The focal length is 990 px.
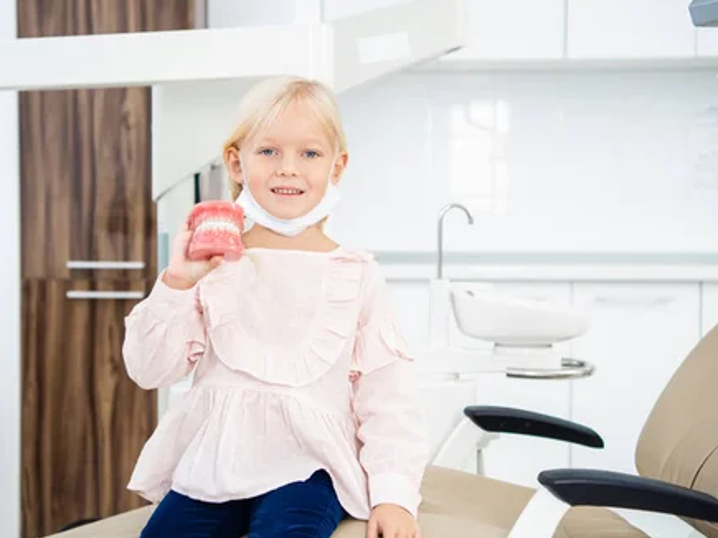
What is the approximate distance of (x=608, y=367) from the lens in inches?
124

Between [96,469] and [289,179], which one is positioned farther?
[96,469]

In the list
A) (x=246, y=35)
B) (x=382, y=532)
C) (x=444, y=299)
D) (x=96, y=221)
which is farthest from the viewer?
(x=96, y=221)

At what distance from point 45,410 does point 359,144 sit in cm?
149

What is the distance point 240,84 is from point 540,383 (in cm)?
185

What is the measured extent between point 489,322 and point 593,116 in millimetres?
1835

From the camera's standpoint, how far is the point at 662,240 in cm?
364

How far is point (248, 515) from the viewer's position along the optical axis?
130 centimetres

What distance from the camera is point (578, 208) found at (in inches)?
145

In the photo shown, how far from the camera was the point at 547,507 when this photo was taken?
1239mm

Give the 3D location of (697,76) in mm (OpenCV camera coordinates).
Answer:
(1229, -698, 3625)

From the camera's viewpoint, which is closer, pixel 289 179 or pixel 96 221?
pixel 289 179

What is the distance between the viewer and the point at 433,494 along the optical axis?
63.5 inches

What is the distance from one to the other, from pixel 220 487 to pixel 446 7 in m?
0.91

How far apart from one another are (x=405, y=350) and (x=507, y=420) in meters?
0.41

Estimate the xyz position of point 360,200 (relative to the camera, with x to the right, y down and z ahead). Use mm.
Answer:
(6, -254, 3667)

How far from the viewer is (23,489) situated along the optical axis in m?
2.94

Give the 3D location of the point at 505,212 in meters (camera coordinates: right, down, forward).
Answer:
(0.55, -0.21, 3.68)

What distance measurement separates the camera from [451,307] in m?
2.35

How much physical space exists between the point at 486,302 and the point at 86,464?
148cm

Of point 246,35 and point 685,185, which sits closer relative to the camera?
point 246,35

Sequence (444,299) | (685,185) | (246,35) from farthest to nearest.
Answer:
(685,185) → (444,299) → (246,35)

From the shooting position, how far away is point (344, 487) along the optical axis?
130cm
